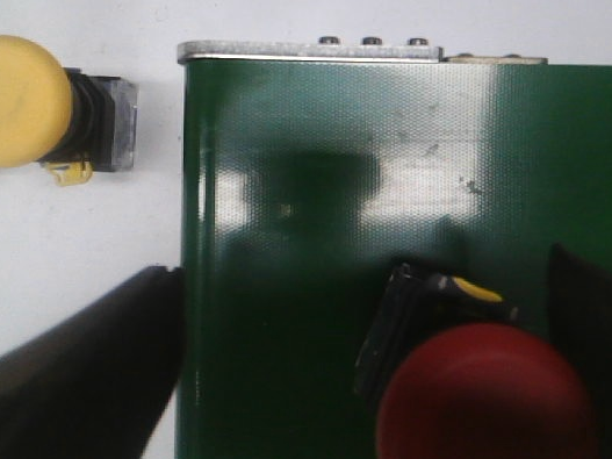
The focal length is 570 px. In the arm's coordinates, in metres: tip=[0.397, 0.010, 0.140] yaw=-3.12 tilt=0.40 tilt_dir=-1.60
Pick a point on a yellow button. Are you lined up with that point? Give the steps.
Yellow button: at (31, 93)
Where the gripper would land: (353, 290)
Error right in the picture ≈ -0.094 m
Error up in the picture ≈ 0.054 m
Picture right, in the arm's axes = (cos(yaw), sin(yaw)) = (cos(-3.12), sin(-3.12)) = (-1.000, -0.022)
Picture up, in the arm's axes = (-sin(yaw), cos(yaw)) = (0.022, -1.000)
Move = error right × picture right + error up × picture up = -0.094 × (-1.000, -0.022) + 0.054 × (0.022, -1.000) = (0.095, -0.052) m
Target = tip + move = (0.397, 0.010) + (0.095, -0.052) = (0.492, -0.042) m
Distance to move = √(0.095² + (-0.052)²) = 0.108 m
Lined up (within 0.02 m)? 0.108 ≥ 0.02, so no
